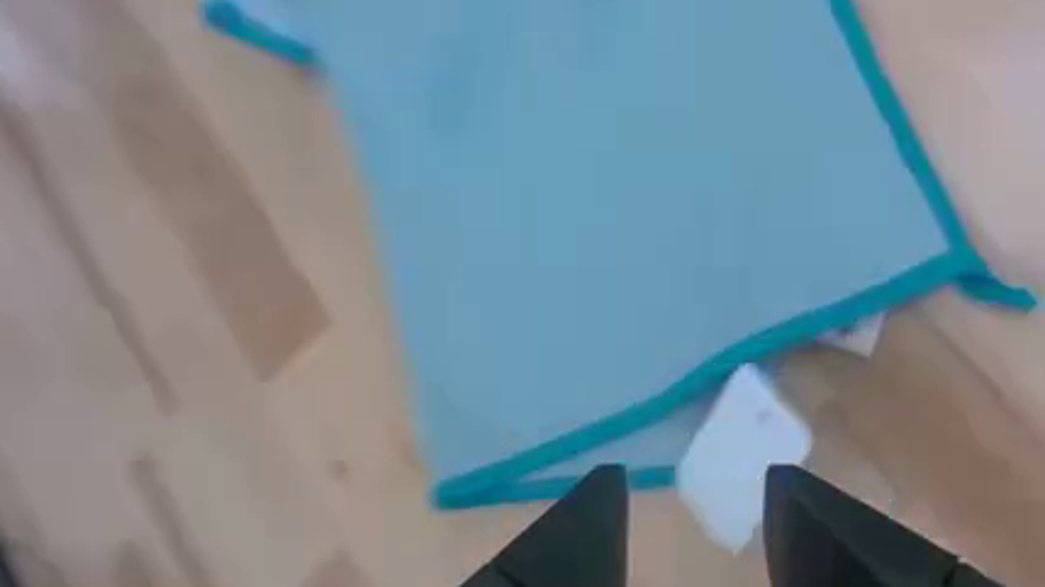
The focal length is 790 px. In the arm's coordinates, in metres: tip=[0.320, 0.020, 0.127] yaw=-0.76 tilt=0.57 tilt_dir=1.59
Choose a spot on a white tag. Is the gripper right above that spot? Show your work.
White tag: at (753, 434)
Where the gripper would land: (844, 436)
Error right in the picture ≈ -0.023 m
Error up in the picture ≈ 0.000 m
Picture right, in the arm's axes = (cos(yaw), sin(yaw)) = (cos(-0.76), sin(-0.76)) = (0.725, -0.689)
Picture up, in the arm's axes = (-sin(yaw), cos(yaw)) = (0.689, 0.725)
Move = error right * picture right + error up * picture up = -0.023 * (0.725, -0.689) + 0.000 * (0.689, 0.725) = (-0.017, 0.016) m
Target = tip + move = (0.320, 0.020) + (-0.017, 0.016) = (0.303, 0.036) m
Distance to move = sqrt((-0.017)^2 + 0.016^2) = 0.023 m
Lined up (within 0.02 m)? 0.023 >= 0.02, so no
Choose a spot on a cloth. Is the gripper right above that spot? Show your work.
Cloth: at (661, 205)
Where the gripper would land: (844, 436)
Error right in the picture ≈ -0.057 m
Error up in the picture ≈ 0.073 m
Picture right, in the arm's axes = (cos(yaw), sin(yaw)) = (cos(-0.76), sin(-0.76)) = (0.725, -0.689)
Picture up, in the arm's axes = (-sin(yaw), cos(yaw)) = (0.689, 0.725)
Move = error right * picture right + error up * picture up = -0.057 * (0.725, -0.689) + 0.073 * (0.689, 0.725) = (0.009, 0.092) m
Target = tip + move = (0.320, 0.020) + (0.009, 0.092) = (0.329, 0.112) m
Distance to move = sqrt(0.009^2 + 0.092^2) = 0.092 m
Lined up (within 0.02 m)? 0.092 >= 0.02, so no
